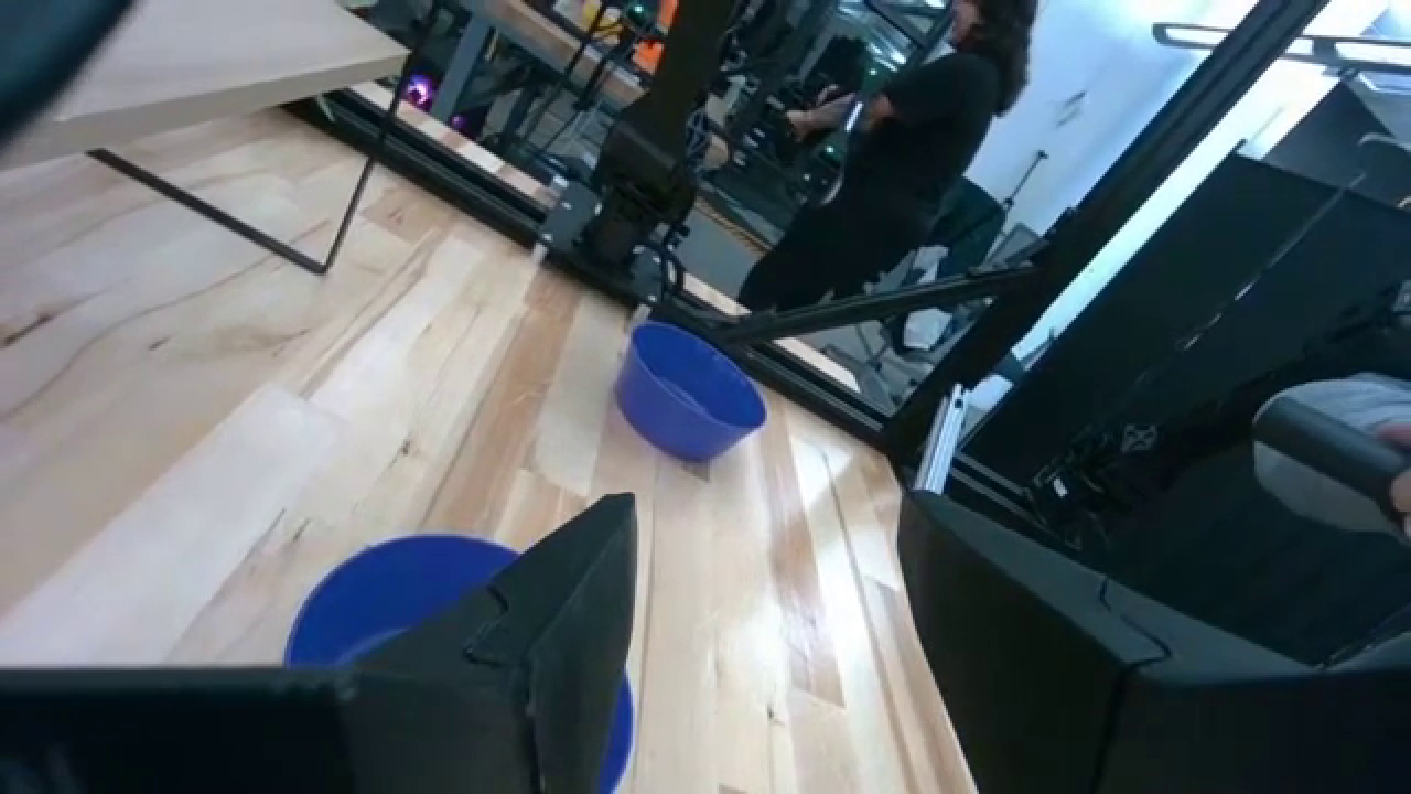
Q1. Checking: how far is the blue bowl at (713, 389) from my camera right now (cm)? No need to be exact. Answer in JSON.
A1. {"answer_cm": 61}

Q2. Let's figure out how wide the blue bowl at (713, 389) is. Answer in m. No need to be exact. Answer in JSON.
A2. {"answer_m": 0.11}

